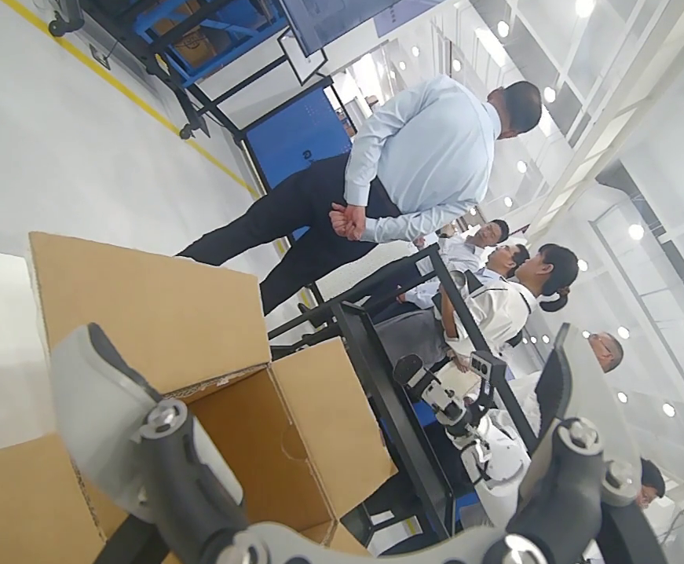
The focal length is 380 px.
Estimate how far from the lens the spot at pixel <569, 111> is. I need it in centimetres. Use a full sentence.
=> The range from the camera to the spot at pixel <569, 111> is 522.5 centimetres.
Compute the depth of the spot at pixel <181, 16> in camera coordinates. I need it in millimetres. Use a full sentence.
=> Measured from the camera, the spot at pixel <181, 16> is 2716 millimetres away.
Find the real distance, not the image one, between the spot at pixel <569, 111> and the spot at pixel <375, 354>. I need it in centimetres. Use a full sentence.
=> The spot at pixel <569, 111> and the spot at pixel <375, 354> are 571.6 centimetres apart.
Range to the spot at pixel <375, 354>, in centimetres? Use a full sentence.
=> The camera sees the spot at pixel <375, 354> at a depth of 131.5 centimetres.
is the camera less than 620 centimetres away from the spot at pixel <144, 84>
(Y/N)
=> Y.
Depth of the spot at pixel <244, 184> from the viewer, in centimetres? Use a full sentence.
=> Along the camera's viewing axis, the spot at pixel <244, 184> is 339.8 centimetres out.
